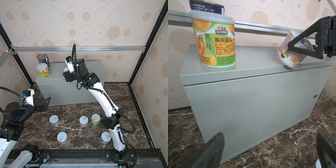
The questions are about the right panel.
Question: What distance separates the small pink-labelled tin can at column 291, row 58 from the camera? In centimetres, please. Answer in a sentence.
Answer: The range from the camera to the small pink-labelled tin can at column 291, row 58 is 22cm.

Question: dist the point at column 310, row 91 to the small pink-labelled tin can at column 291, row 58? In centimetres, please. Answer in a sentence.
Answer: The distance from the point at column 310, row 91 to the small pink-labelled tin can at column 291, row 58 is 26cm.

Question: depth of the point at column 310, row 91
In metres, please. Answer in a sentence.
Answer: In this image, the depth of the point at column 310, row 91 is roughly 0.39m.

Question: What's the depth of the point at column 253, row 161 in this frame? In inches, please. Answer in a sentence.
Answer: Along the camera's viewing axis, the point at column 253, row 161 is 15in out.

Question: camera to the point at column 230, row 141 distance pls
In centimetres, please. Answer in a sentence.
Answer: In camera coordinates, the point at column 230, row 141 has a depth of 33cm.

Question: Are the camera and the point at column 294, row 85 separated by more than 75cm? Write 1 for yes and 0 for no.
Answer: 0

